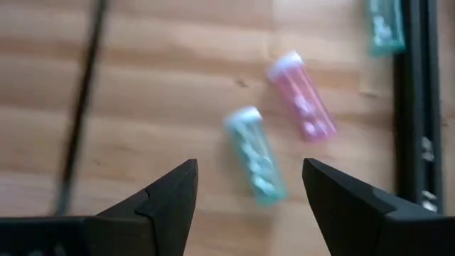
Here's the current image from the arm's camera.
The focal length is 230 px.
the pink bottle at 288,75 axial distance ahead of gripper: 92mm
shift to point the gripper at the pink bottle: right 34mm; up 30mm
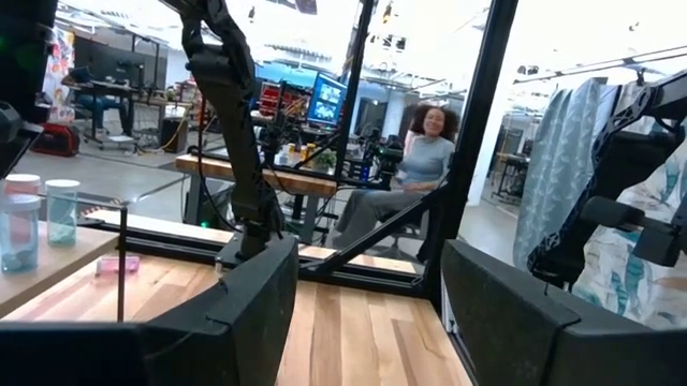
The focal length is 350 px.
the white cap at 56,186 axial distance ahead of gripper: 214mm
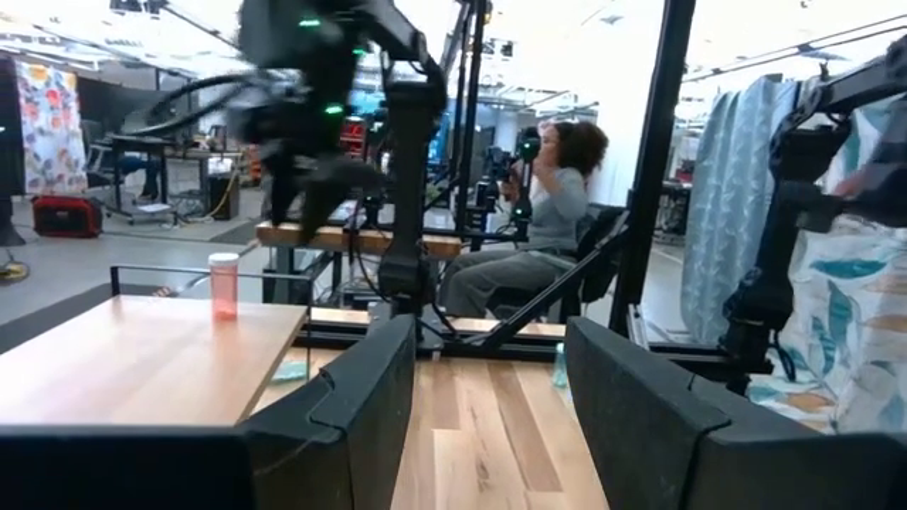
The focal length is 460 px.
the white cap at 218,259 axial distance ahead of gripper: 295mm
